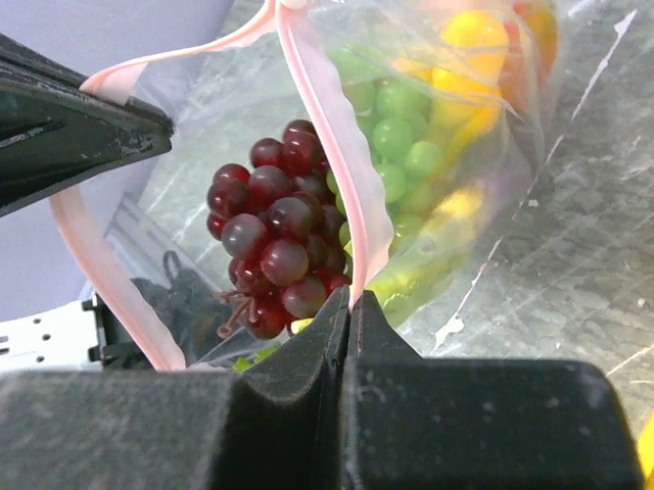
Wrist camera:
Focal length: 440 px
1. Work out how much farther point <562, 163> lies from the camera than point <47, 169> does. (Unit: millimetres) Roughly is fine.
~172 mm
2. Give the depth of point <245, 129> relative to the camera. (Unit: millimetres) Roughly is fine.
~584 mm
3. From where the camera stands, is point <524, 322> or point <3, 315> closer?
Point <524, 322>
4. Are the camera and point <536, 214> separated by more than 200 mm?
Yes
